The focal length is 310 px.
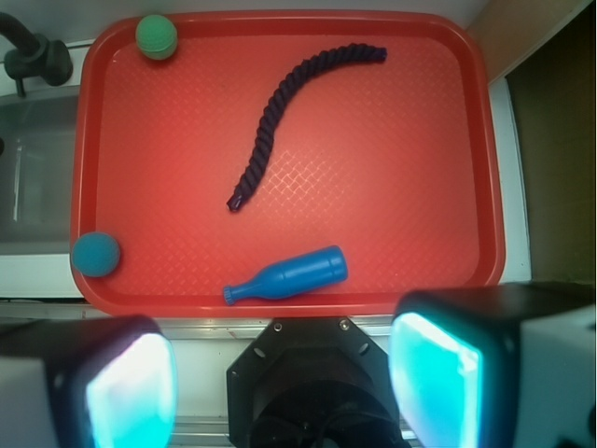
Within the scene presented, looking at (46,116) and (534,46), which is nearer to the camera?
(534,46)

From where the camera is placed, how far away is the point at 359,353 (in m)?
0.26

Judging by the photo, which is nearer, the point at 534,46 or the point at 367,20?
the point at 534,46

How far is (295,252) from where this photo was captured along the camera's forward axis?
0.960ft

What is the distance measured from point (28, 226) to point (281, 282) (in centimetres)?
26.2

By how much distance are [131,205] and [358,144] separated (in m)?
0.23

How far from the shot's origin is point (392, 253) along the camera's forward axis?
0.964ft

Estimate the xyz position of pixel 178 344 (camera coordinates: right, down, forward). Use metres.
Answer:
(-0.098, 0.109, 0.284)

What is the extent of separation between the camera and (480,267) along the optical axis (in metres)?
0.29

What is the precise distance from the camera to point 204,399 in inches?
11.02

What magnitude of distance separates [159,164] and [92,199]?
72mm

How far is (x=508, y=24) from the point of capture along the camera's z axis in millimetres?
256

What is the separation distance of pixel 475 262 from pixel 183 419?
1.038ft

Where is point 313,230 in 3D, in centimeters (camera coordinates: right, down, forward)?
(2.9, 0.1, 29.5)

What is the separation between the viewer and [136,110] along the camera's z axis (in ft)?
1.00

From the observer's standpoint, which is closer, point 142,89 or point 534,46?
point 534,46

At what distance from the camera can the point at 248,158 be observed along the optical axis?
0.30 meters

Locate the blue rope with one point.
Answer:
(274,106)
